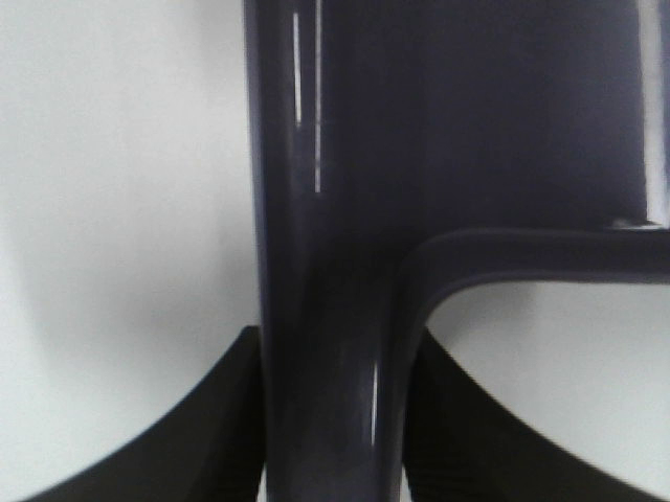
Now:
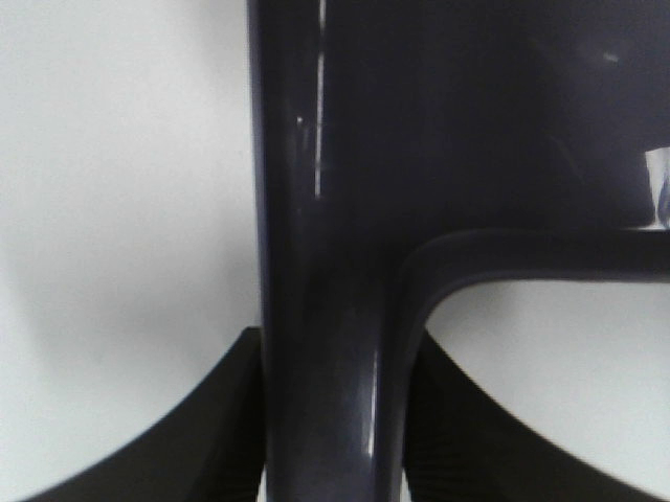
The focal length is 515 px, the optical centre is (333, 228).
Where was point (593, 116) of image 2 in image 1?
out of view
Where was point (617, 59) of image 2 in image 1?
out of view
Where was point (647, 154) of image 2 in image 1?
out of view
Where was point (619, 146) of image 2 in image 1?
out of view
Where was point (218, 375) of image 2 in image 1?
on the gripper
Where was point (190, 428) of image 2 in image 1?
on the gripper
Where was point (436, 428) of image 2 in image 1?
on the gripper
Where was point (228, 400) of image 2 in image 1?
on the gripper
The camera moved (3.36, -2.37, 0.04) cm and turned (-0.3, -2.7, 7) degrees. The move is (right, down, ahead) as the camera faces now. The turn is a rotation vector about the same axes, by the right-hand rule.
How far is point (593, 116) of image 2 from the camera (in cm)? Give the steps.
In image 1: out of view, so can't triangulate
Depth ≈ 12.4 cm
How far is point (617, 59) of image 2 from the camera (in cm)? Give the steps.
In image 1: out of view, so can't triangulate
Depth ≈ 12.1 cm
